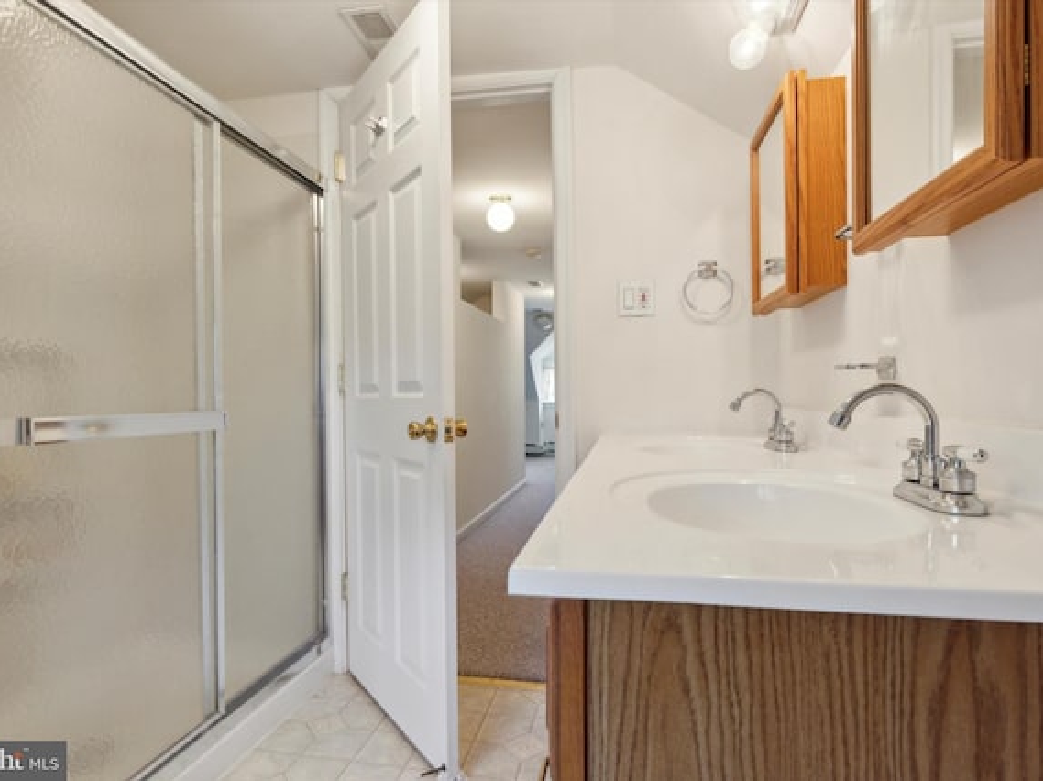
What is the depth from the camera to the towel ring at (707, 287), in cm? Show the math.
Opposite edges: (707, 260), (707, 322)
Actual size across the line of sight ≈ 20.5 cm
Size in pixels = 322 − 260 = 62 px
Focal length ≈ 500 px
Distance from the camera = focal length × actual size / size in pixels = 500 × 20.5 / 62 = 165.3 cm
